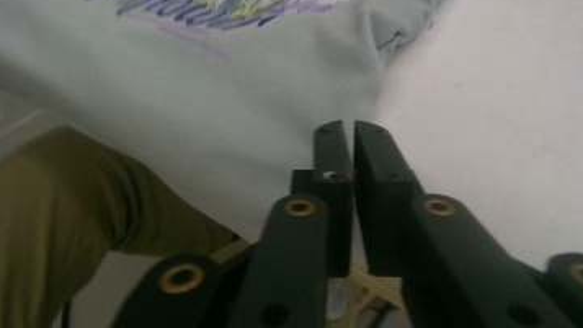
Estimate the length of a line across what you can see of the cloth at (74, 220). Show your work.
Physical size ≈ 14.8 cm
Endpoints: (38, 139), (96, 267)
Apparent size = √((96 - 38)² + (267 - 139)²) = 141 px
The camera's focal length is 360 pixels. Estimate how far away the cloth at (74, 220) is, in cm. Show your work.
Depth = focal length · physical size / apparent size = 360 · 14.8 / 141 = 37.8 cm
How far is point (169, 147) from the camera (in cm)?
13.6
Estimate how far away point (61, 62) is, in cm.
18.7
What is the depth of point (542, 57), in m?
0.13
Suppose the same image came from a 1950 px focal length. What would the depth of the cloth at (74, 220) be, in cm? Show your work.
Depth = focal length · physical size / apparent size = 1950 · 14.8 / 141 = 204.7 cm
